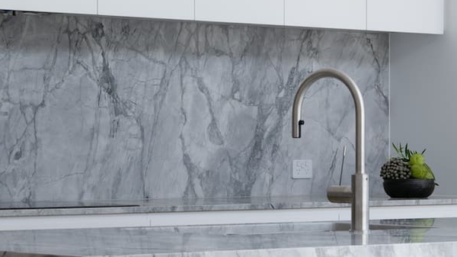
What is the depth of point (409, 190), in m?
5.285
